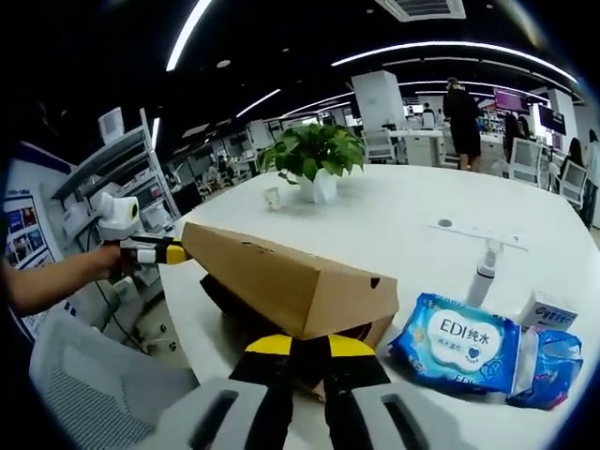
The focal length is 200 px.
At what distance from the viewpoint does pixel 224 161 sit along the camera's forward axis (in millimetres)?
5458

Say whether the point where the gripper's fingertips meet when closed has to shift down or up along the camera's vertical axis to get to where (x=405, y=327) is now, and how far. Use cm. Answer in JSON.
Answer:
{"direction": "down", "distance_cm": 5.5}

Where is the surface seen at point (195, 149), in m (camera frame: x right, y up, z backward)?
(-3.559, 2.874, -5.015)

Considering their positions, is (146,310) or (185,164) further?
(185,164)

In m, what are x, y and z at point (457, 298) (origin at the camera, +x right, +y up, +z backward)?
(0.244, -0.095, -0.249)

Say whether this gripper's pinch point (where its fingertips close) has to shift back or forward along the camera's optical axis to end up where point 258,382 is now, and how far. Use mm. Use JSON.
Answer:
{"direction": "back", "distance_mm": 68}

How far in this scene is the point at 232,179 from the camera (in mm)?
5262

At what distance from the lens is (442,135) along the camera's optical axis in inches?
84.58

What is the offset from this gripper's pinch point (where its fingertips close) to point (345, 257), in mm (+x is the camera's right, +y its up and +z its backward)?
(69, 19, -298)

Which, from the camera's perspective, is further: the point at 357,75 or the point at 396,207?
the point at 357,75

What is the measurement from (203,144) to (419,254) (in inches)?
262.85

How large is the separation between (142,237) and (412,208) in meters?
0.66

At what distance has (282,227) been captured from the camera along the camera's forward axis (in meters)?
0.64

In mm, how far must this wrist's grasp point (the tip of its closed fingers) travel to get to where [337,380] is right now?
66

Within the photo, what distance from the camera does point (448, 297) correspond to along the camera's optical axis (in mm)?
258

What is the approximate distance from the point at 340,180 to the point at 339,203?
30.5cm

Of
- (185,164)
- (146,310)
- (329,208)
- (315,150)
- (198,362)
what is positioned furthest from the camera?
(185,164)

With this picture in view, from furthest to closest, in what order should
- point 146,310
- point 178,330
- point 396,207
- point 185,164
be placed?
point 185,164
point 146,310
point 396,207
point 178,330

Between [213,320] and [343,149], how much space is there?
606mm

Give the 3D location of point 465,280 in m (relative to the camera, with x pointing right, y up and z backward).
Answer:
(0.282, -0.072, -0.269)

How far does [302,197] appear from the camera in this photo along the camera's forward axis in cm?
85.1

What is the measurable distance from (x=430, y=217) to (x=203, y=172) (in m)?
6.45

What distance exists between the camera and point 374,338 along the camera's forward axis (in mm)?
212

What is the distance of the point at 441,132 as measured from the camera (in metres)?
2.14

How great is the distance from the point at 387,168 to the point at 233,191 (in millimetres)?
1135

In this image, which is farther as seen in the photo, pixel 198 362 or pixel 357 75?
pixel 357 75

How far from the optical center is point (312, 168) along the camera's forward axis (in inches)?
22.44
